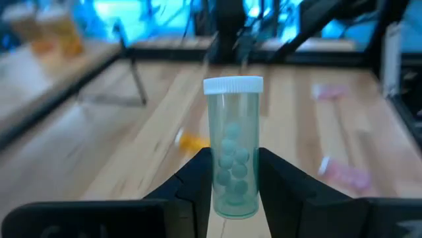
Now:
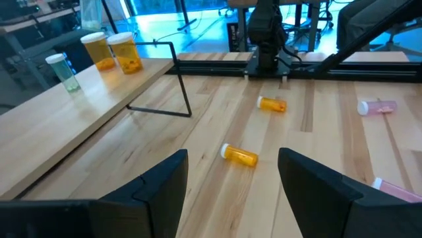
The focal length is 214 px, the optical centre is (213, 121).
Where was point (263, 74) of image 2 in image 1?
[223, 61]
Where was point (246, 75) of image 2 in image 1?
[206, 61]
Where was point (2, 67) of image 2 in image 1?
out of view
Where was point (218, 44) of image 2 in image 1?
[183, 33]
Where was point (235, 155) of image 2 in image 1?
[191, 144]
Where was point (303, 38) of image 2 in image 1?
[268, 28]
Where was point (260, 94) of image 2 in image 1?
hidden
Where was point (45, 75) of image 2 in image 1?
out of view
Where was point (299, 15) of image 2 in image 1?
[263, 7]
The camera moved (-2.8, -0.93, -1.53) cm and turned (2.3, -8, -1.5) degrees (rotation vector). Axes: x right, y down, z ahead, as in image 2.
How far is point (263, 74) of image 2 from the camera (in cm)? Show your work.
In image 1: (223, 61)
Lens distortion: small
Without the rotation = (223, 61) rotated by (-2.3, 8, 1.5) degrees = (255, 70)
Disparity in x = 255 − 263 = -8 px, too small to triangulate
Depth by eye ≈ 60.1 cm
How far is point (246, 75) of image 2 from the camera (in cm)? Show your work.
In image 1: (206, 61)
Lens distortion: small
Without the rotation = (206, 61) rotated by (-2.3, 8, 1.5) degrees = (237, 70)
Disparity in x = 237 − 246 = -9 px, too small to triangulate
Depth by eye ≈ 61.8 cm
